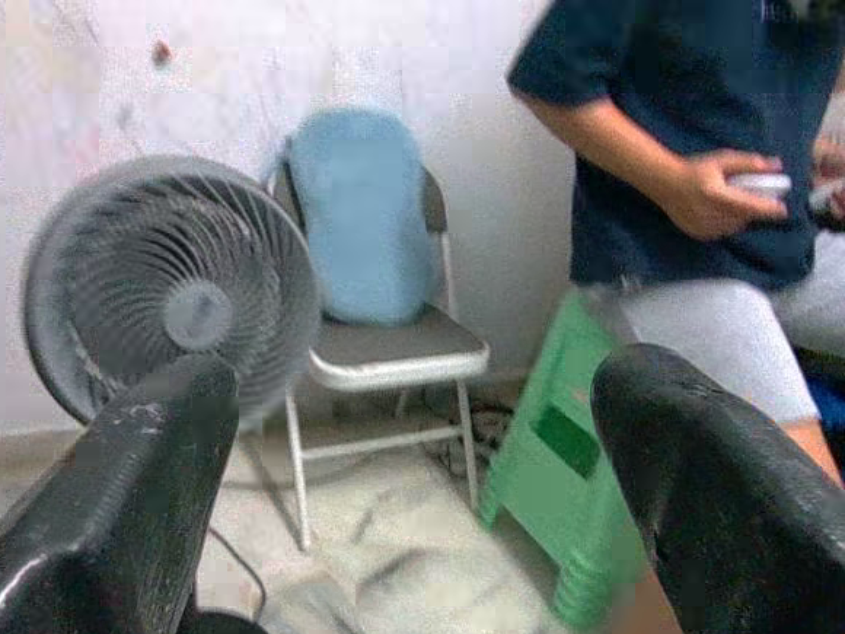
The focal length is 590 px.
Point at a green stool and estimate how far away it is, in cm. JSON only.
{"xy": [551, 477], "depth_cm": 104.2}
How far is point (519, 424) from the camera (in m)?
1.128
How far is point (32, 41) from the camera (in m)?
0.974
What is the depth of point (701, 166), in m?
0.706
